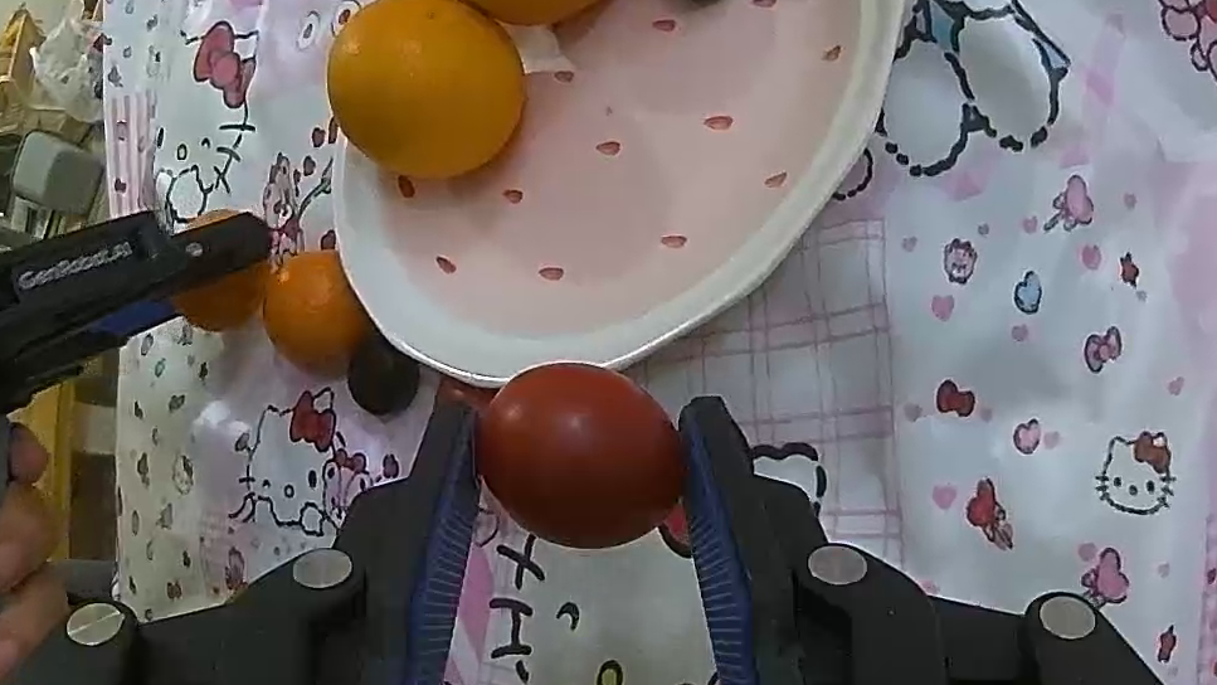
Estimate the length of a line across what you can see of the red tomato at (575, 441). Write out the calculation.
True span ≈ 3.0 cm
Endpoints: (552, 364), (607, 547)
Span in the image = √((607 - 552)² + (547 - 364)²) = 191 px
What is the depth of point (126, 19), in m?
0.443
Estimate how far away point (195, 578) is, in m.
0.267
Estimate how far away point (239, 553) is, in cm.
25.9
